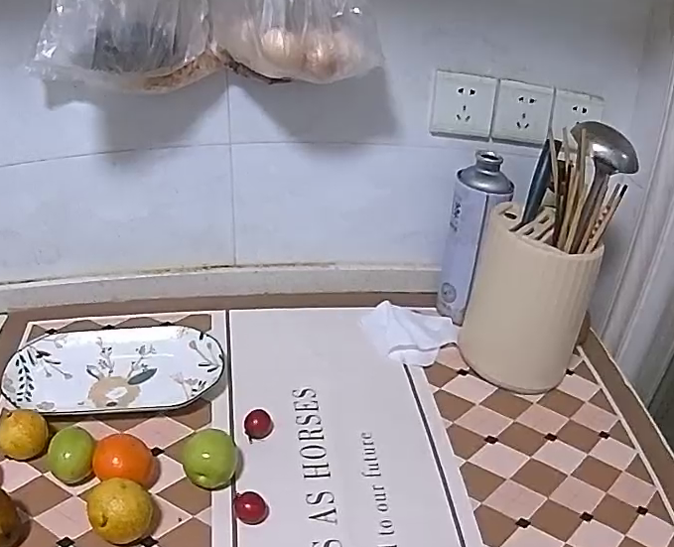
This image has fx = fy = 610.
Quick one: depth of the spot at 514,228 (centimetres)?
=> I'd estimate 71 centimetres.
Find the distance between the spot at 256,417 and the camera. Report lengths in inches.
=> It's roughly 26 inches from the lens.
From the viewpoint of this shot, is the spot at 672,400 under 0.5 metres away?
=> no
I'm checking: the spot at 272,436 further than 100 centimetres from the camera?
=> no
